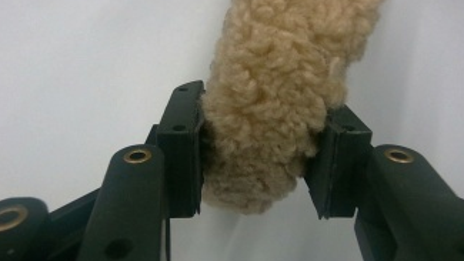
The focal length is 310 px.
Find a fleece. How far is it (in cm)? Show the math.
Position in the image: (291, 57)
Endpoints: (215, 51), (346, 93)
Size in the image = √((346 − 215)² + (93 − 51)²) = 138 px
True size ≈ 4.1 cm
Depth = focal length × true size ÷ size in the image = 310 × 4.1 ÷ 138 = 9.2 cm
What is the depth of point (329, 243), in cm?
13.7
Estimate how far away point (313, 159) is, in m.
0.094
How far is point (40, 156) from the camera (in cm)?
17.3
